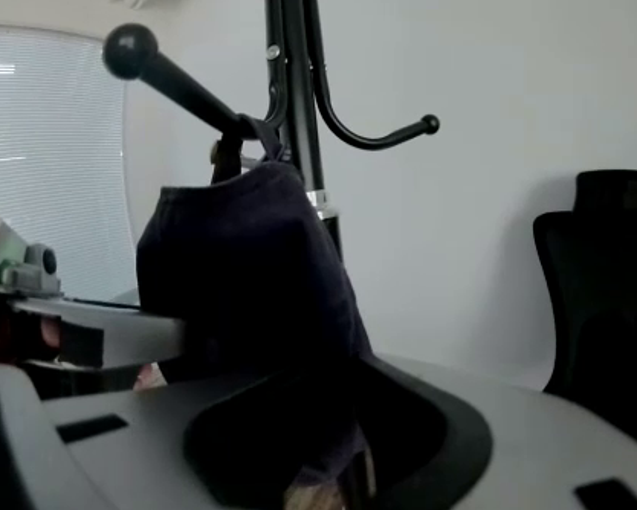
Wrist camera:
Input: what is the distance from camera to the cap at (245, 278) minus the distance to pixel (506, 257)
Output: Approx. -49.3 centimeters.
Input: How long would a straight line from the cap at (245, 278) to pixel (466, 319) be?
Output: Approx. 85.3 centimeters.
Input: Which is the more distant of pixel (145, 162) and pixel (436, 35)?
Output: Pixel (145, 162).
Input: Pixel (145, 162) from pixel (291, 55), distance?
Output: Approx. 168.8 centimeters.
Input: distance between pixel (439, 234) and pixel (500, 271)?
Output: Approx. 23.8 centimeters.
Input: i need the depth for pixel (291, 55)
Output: Approx. 13.9 centimeters.
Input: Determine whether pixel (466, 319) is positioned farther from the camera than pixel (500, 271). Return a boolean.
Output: True
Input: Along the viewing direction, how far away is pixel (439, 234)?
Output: Approx. 69.3 centimeters.
